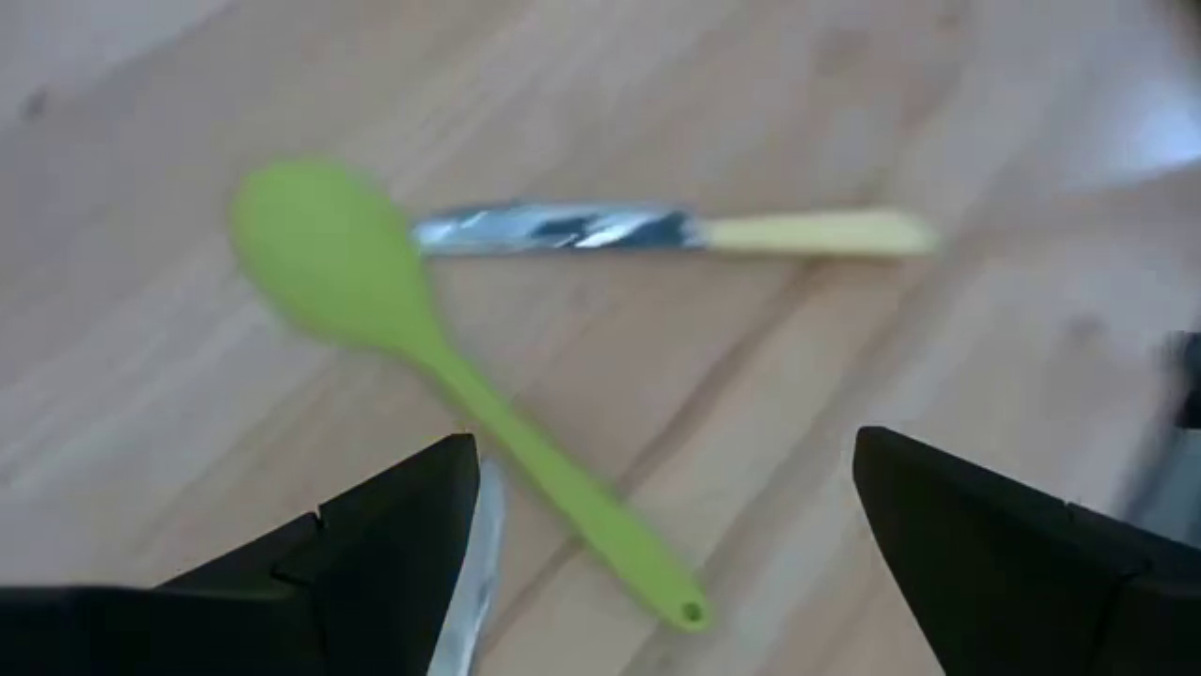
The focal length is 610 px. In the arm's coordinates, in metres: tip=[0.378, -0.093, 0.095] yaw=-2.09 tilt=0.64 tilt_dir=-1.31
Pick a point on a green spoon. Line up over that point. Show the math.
Green spoon: pixel (327, 254)
Going straight down, the gripper lands at: (506, 427)
Offset right in the image ≈ -0.052 m
Offset up in the image ≈ 0.051 m
Image right, in the arm's axes = (cos(yaw), sin(yaw)) = (cos(-2.09), sin(-2.09)) = (-0.496, -0.868)
Image up, in the arm's axes = (-sin(yaw), cos(yaw)) = (0.868, -0.496)
Move = offset right × image right + offset up × image up = -0.052 × (-0.496, -0.868) + 0.051 × (0.868, -0.496) = (0.070, 0.020) m
Target = tip + move = (0.378, -0.093) + (0.070, 0.020) = (0.448, -0.073) m
Length of the move = √(0.070² + 0.020²) = 0.073 m
Lined up already (within 0.02 m)? 0.073 ≥ 0.02, so no
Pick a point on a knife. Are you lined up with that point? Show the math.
Knife: pixel (515, 226)
Going straight down, the gripper lands at: (506, 427)
Offset right in the image ≈ 0.003 m
Offset up in the image ≈ 0.065 m
Image right, in the arm's axes = (cos(yaw), sin(yaw)) = (cos(-2.09), sin(-2.09)) = (-0.496, -0.868)
Image up, in the arm's axes = (-sin(yaw), cos(yaw)) = (0.868, -0.496)
Move = offset right × image right + offset up × image up = 0.003 × (-0.496, -0.868) + 0.065 × (0.868, -0.496) = (0.055, -0.035) m
Target = tip + move = (0.378, -0.093) + (0.055, -0.035) = (0.433, -0.128) m
Length of the move = √(0.055² + (-0.035)²) = 0.065 m
Lined up (within 0.02 m)? 0.065 ≥ 0.02, so no
